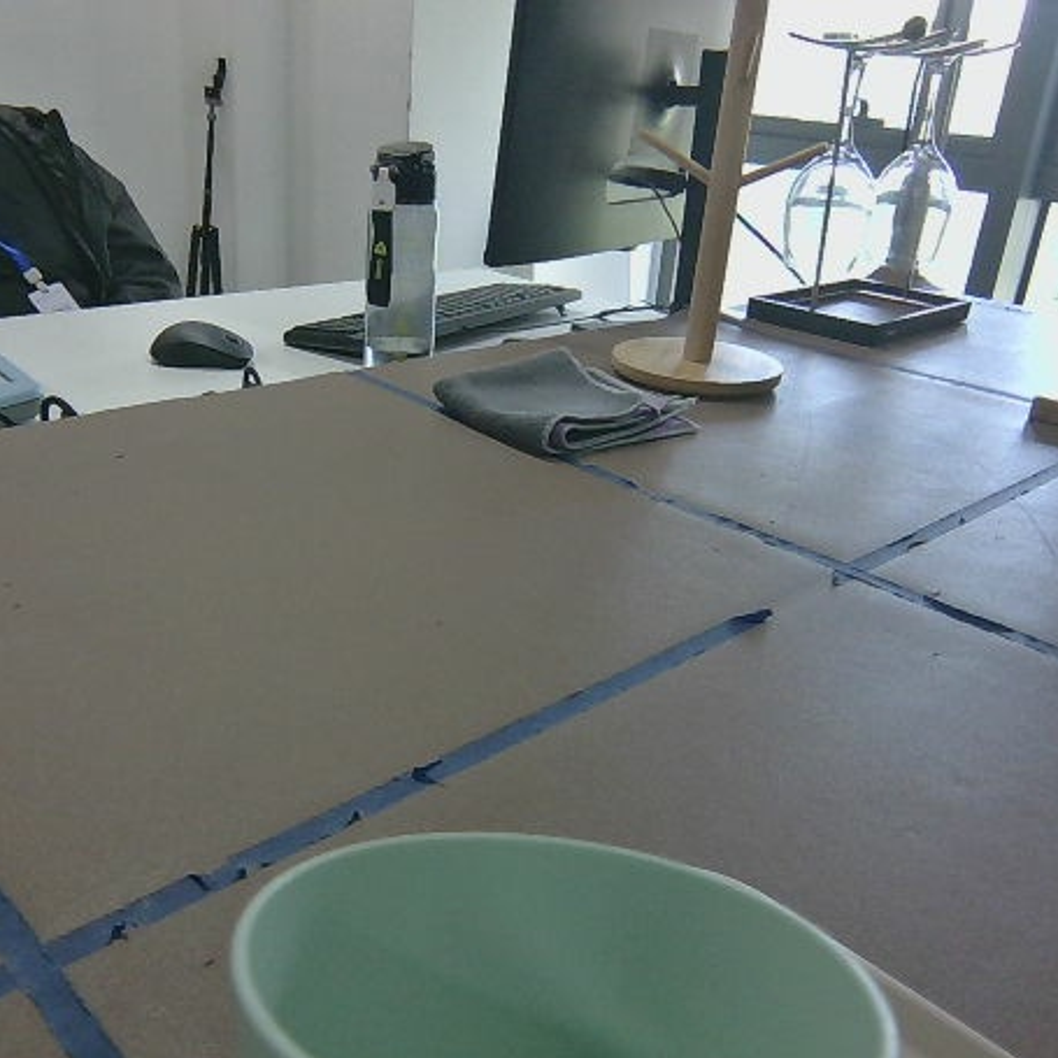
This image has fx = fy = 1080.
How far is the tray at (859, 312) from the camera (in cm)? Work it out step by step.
Real size ≈ 16.8 cm
Opposite edges: (770, 295), (946, 327)
Size in the image = sqrt((946 - 770)^2 + (327 - 295)^2) = 179 px
Distance from the camera = focal length * real size / size in the image = 1080 * 16.8 / 179 = 101.4 cm
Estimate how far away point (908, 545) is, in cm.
54.6
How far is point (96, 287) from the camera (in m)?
1.562
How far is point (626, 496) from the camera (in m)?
0.587
